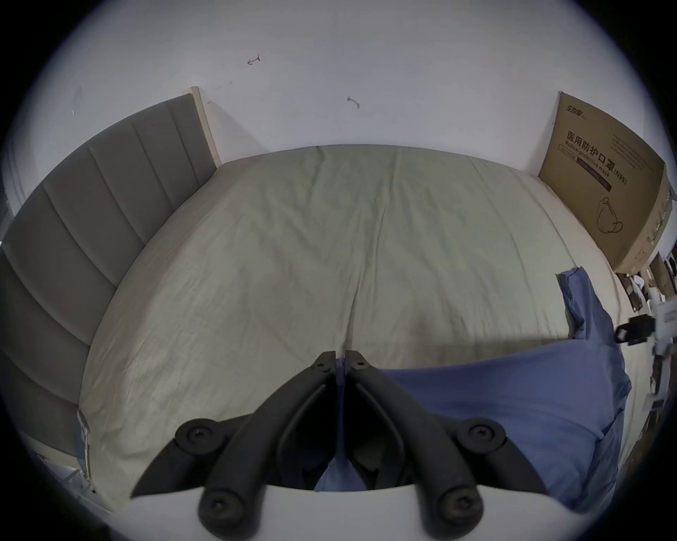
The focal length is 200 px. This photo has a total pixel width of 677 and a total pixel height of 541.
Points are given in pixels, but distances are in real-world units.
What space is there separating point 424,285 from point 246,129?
0.82 m

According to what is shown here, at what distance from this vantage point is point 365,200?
379 mm

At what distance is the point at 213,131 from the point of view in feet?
1.91

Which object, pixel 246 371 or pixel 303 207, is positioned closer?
pixel 246 371

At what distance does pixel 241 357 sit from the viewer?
19.9 cm

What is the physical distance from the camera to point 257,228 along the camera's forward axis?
13.65 inches

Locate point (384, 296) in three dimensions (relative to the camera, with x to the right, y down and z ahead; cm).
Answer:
(5.6, 3.0, 24.1)

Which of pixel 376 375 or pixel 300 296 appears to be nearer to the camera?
pixel 376 375

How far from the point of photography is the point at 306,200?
1.281 ft

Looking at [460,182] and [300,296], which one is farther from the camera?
[460,182]

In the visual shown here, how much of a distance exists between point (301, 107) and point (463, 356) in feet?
2.67

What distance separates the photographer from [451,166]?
0.50 meters

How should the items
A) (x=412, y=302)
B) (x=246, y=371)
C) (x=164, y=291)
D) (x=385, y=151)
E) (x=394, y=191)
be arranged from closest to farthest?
(x=246, y=371) < (x=412, y=302) < (x=164, y=291) < (x=394, y=191) < (x=385, y=151)

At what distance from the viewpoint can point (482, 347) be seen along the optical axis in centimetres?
18.5

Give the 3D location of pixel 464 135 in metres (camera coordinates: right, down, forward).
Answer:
(0.487, -0.524, 0.556)

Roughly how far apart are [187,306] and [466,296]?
399 millimetres

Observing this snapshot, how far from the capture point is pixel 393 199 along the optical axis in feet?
1.24

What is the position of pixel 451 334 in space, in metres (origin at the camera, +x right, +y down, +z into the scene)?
(0.130, 0.073, 0.201)

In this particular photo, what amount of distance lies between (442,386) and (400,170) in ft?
1.63

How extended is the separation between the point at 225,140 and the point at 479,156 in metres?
1.04

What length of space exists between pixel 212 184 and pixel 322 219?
48.3 centimetres

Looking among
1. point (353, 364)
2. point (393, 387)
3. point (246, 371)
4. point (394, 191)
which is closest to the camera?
point (393, 387)

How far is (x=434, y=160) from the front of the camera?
1.735 feet
